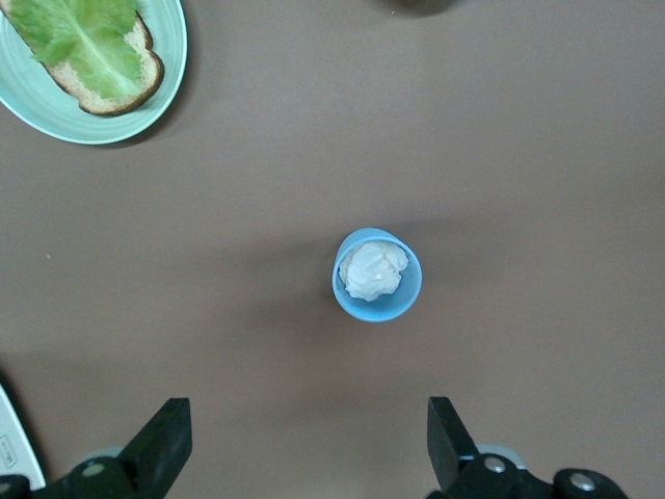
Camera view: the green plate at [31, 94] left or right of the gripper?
left
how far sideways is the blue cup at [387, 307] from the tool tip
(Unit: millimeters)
right: 59 mm
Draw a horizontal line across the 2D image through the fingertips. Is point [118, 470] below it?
yes
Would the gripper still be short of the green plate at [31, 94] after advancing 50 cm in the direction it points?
no
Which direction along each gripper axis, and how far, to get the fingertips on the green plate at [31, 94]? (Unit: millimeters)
left: 286 mm, up: 198 mm, forward: 243 mm
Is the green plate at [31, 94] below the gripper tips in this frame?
no
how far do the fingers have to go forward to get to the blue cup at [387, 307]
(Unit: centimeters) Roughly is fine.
22 cm
